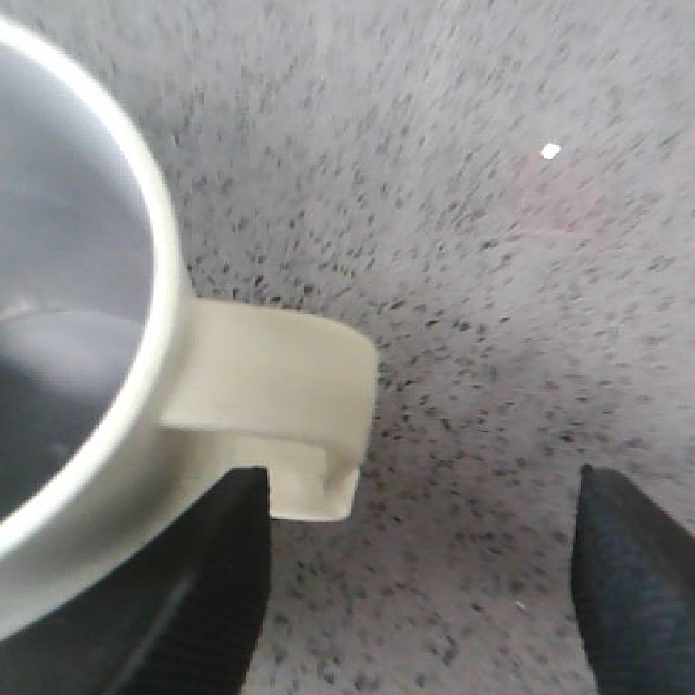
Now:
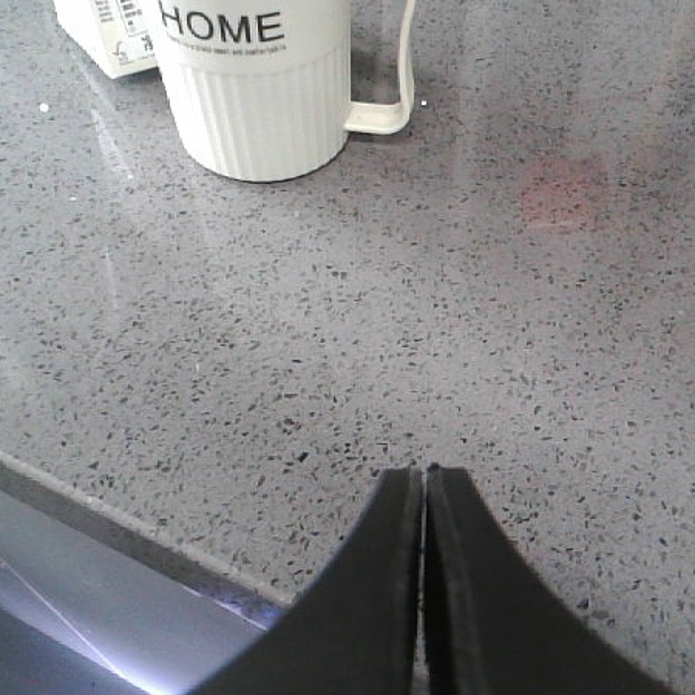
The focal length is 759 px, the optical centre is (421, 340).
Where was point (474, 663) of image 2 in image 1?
on the gripper
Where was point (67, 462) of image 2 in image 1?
out of view
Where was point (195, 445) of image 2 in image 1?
out of view
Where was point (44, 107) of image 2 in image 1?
out of view
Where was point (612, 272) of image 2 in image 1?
out of view
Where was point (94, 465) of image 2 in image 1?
out of view
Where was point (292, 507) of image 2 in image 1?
out of view
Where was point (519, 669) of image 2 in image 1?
on the gripper
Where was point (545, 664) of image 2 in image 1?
on the gripper
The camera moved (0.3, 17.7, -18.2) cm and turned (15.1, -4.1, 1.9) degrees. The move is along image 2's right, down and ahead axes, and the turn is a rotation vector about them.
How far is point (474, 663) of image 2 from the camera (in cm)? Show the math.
Match in image 1: it moves with the camera, so can't triangulate
Depth ≈ 6.6 cm
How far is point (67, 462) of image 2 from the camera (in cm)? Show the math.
Match in image 1: out of view, so can't triangulate
Depth ≈ 23.5 cm
